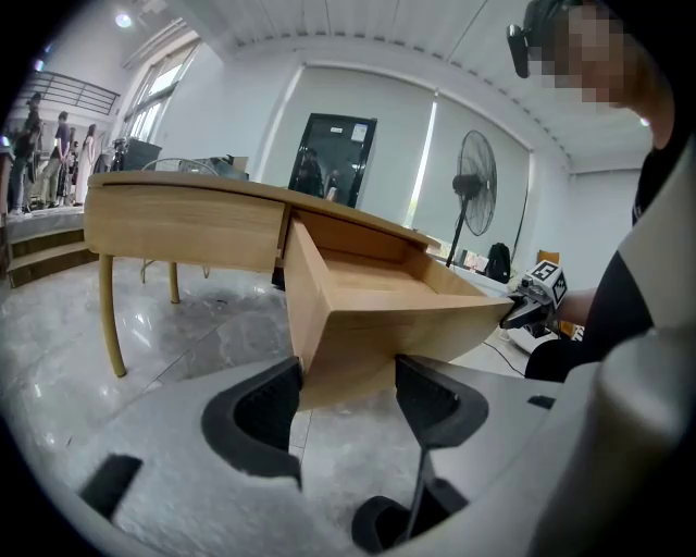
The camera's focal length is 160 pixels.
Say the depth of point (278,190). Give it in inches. About 8.3 inches from the camera.
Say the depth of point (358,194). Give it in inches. About 31.3 inches from the camera.
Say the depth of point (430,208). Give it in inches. About 67.5 inches from the camera.
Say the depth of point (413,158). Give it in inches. About 61.7 inches from the camera.
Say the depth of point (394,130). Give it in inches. About 58.2 inches from the camera.
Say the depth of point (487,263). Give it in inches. About 71.7 inches from the camera.
